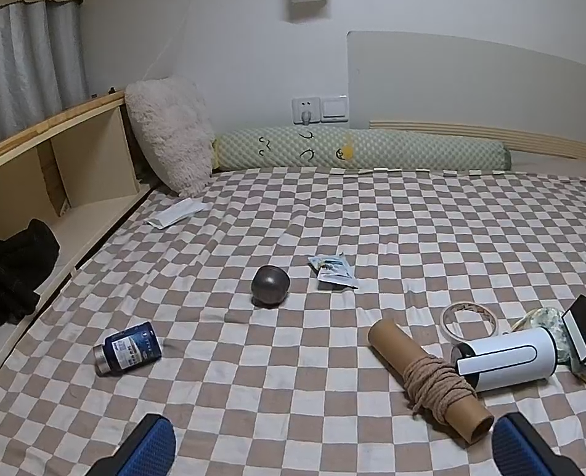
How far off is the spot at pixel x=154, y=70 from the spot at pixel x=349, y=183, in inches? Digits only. 29.3
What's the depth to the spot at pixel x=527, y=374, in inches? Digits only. 14.0
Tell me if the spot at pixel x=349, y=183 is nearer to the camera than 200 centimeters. yes
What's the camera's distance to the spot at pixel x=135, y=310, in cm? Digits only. 55.9
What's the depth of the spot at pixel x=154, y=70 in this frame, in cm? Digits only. 110.1
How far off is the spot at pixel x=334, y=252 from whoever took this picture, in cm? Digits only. 68.7
